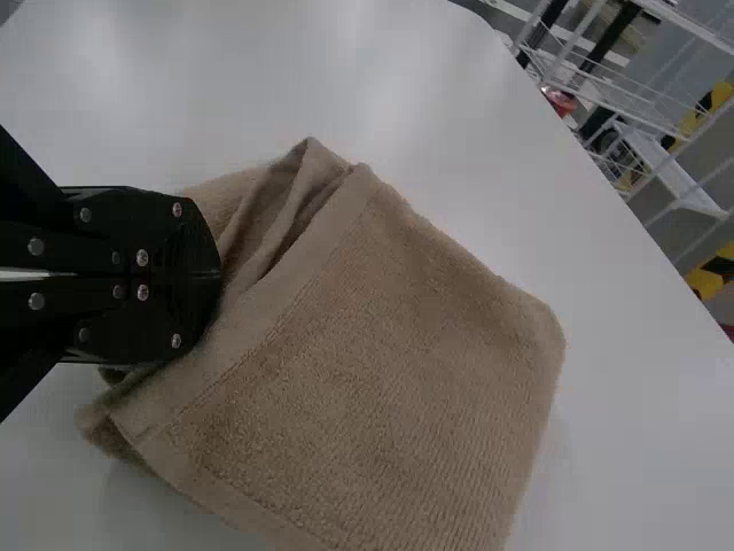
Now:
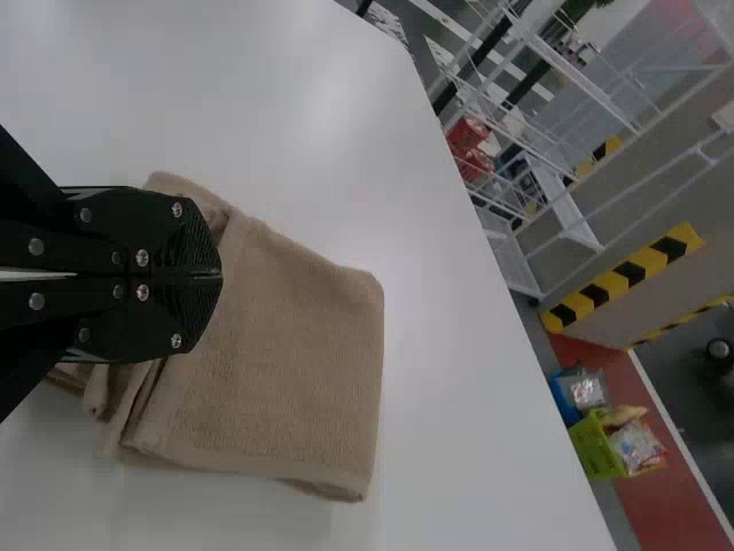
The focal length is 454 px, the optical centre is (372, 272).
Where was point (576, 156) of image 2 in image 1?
[679, 111]
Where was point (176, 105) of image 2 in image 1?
[242, 103]
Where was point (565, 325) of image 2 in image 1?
hidden
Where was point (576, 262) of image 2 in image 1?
[693, 234]
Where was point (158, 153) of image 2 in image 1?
[228, 164]
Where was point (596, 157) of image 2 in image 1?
[705, 107]
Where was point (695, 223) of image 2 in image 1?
out of view
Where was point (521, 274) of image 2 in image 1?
hidden
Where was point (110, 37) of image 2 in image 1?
[159, 37]
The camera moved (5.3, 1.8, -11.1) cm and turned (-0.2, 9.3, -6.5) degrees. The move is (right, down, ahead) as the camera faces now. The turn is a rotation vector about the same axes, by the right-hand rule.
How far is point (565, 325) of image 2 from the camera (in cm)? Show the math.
Match in image 1: hidden, so can't triangulate
Estimated depth ~ 230.9 cm
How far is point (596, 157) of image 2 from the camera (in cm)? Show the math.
Match in image 1: (705, 107)
Lens distortion: small
Without the rotation = (705, 107) rotated by (0.2, -9.3, 6.5) degrees = (618, 153)
Disparity in x = 618 - 596 = 22 px
Pixels from centre = 618 - 372 = 246 px
Depth = (focal length * move right - pixels from centre * move ahead) / disparity = (454 * 5.3 - 246 * (-11.1)) / 22 = (2406.2 - (-2730.6)) / 22 = 5136.8 / 22 = 233.5 cm
